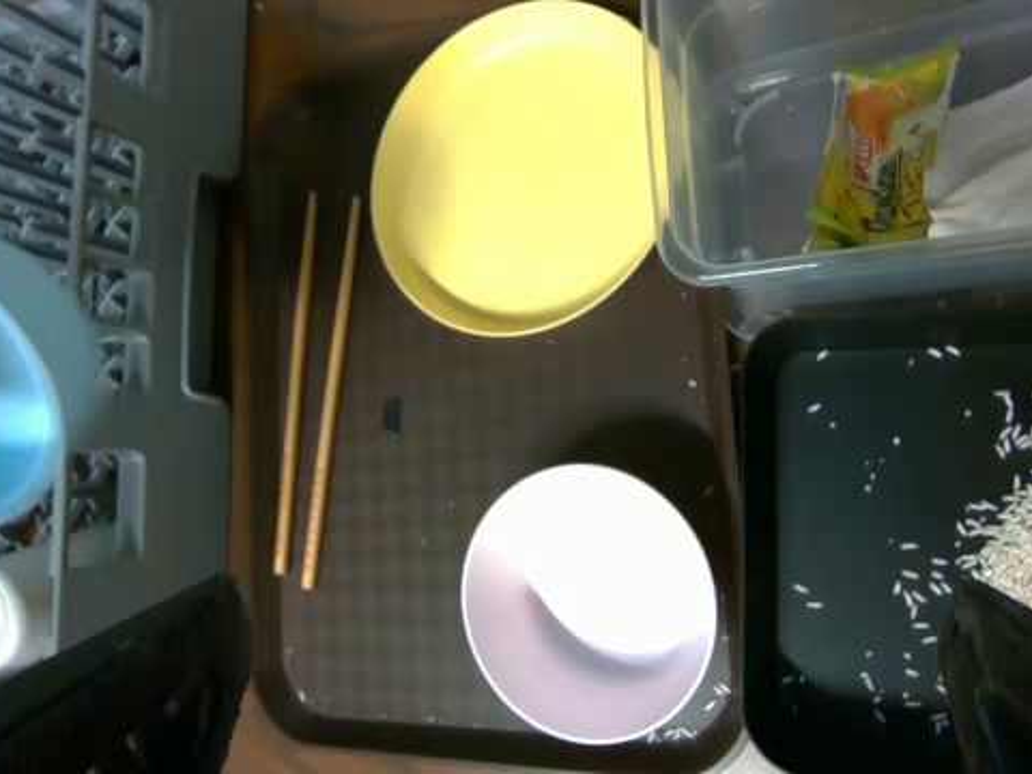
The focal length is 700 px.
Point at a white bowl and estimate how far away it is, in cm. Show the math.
Position in the image: (585, 590)
Edges: (463, 604), (714, 604)
Span in the image = 714 − 463 = 251 px
Physical span ≈ 12.0 cm
Distance = focal length × physical span / span in the image = 700 × 12.0 / 251 = 33.5 cm
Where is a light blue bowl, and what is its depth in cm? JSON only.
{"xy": [7, 394], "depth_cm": 29.3}
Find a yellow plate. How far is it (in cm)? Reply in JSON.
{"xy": [510, 194], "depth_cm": 38.9}
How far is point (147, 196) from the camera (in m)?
0.420
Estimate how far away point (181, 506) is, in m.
0.421
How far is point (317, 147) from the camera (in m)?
0.446
